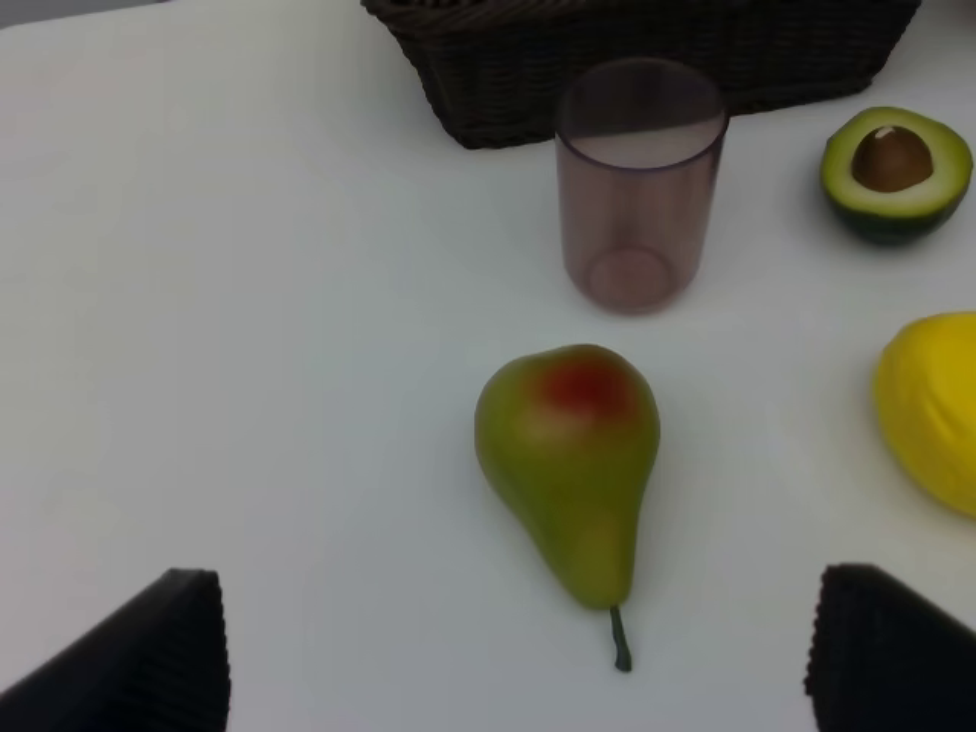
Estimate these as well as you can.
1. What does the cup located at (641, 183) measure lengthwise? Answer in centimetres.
11 centimetres
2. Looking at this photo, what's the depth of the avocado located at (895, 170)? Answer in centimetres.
42 centimetres
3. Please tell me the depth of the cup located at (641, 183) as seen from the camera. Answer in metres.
0.35 metres
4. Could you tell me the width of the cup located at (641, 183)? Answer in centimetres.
7 centimetres
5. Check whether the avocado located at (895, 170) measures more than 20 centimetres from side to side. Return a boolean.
false
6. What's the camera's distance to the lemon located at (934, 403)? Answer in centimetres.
34 centimetres
